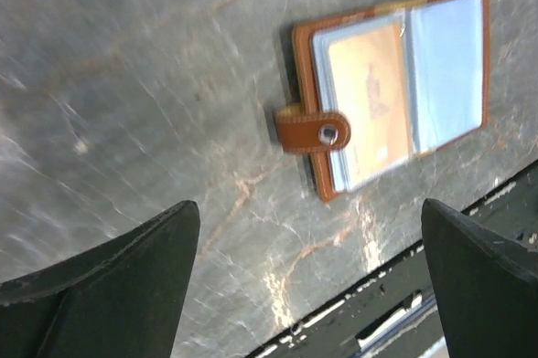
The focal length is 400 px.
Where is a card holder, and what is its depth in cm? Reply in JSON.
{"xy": [392, 57], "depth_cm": 23.3}
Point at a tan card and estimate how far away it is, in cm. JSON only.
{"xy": [368, 55], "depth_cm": 22.2}
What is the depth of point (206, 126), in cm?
19.5
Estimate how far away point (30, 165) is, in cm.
15.9
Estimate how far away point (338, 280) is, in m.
0.28
